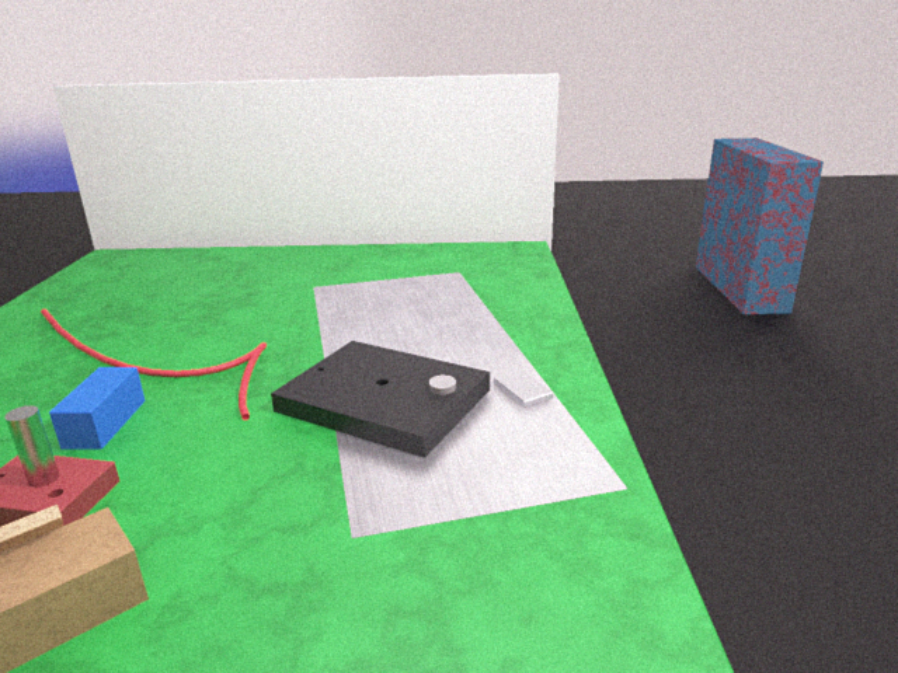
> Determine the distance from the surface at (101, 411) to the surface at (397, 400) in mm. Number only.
242
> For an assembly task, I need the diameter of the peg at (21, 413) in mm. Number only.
20
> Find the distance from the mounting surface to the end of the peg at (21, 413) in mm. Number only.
56
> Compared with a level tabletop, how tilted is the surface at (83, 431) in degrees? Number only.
90
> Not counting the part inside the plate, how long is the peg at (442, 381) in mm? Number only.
6
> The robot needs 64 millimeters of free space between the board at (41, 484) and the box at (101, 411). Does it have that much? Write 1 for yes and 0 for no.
0
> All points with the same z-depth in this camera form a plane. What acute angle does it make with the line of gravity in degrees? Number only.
25
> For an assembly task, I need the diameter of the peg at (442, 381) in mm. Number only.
24
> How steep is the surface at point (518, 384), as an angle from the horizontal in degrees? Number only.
1
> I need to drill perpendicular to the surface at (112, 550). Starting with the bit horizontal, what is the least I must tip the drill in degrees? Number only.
89
